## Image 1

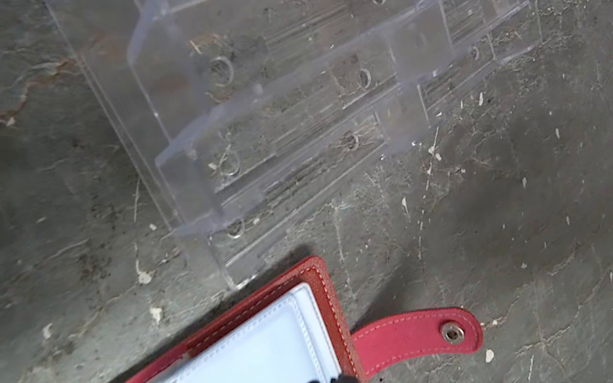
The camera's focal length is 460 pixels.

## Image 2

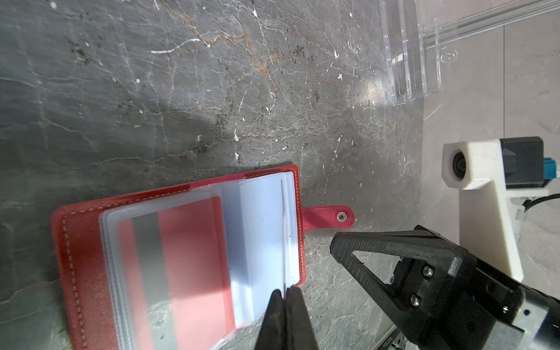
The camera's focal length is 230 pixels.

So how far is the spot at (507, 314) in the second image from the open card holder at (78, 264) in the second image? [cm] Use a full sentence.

Going straight from the spot at (507, 314) in the second image to the open card holder at (78, 264) in the second image covers 21.3 cm.

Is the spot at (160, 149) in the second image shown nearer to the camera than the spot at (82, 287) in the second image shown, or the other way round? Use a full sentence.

Between the spot at (82, 287) in the second image shown and the spot at (160, 149) in the second image shown, the lens is nearest to the spot at (82, 287) in the second image shown.

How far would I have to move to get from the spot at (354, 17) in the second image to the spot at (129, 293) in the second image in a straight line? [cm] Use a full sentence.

The real-world distance between the spot at (354, 17) in the second image and the spot at (129, 293) in the second image is approximately 36.8 cm.

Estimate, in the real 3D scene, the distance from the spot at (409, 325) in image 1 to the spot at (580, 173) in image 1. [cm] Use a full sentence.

Taking depth into account, the spot at (409, 325) in image 1 and the spot at (580, 173) in image 1 are 19.8 cm apart.

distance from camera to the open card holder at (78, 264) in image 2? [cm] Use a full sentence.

The distance between the lens and the open card holder at (78, 264) in image 2 is 9.9 cm.

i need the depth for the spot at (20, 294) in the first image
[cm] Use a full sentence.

From the lens, the spot at (20, 294) in the first image is about 13.5 cm away.

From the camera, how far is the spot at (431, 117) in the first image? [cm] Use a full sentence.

The camera is separated from the spot at (431, 117) in the first image by 22.4 cm.

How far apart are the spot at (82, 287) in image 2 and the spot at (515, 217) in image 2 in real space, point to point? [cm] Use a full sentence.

As the crow flies, the spot at (82, 287) in image 2 to the spot at (515, 217) in image 2 is 24.6 cm.

